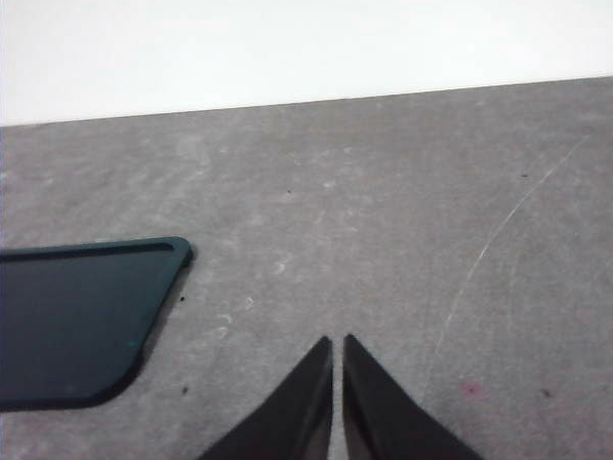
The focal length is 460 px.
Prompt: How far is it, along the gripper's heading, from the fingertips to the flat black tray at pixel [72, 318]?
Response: 6.9 in

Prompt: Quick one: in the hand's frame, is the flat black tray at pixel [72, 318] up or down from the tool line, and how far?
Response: down 3.7 in

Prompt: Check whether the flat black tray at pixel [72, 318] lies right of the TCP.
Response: no

